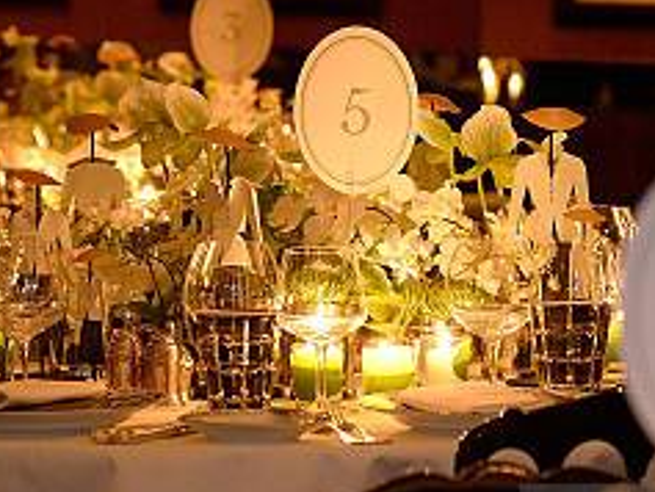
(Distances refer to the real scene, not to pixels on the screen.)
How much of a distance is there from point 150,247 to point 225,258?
1.36 ft

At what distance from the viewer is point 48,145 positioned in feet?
27.6

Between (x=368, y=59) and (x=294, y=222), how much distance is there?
40 centimetres

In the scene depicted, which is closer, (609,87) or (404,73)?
(404,73)

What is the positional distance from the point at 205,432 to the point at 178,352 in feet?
1.22

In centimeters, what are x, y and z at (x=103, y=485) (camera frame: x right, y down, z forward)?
(-31, 34, 481)

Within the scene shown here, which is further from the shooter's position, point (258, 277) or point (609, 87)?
point (609, 87)

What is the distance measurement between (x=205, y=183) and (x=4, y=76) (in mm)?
6870

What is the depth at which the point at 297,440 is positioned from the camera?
4834 mm

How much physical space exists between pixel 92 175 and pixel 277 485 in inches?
35.2

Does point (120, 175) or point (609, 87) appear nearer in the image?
point (120, 175)

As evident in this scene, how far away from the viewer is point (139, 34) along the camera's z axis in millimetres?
12146

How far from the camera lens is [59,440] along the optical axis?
16.0ft

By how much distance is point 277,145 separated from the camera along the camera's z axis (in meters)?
5.66

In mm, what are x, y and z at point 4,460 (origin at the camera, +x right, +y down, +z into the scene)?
(-455, 301, 4822)

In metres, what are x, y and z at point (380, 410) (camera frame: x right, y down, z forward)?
(0.08, 0.25, 5.11)

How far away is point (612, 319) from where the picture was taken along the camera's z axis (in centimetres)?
548

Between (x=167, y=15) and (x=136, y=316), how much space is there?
6821 mm

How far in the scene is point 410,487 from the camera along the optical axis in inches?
127

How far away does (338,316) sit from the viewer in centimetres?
489

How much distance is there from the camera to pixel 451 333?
5391 millimetres
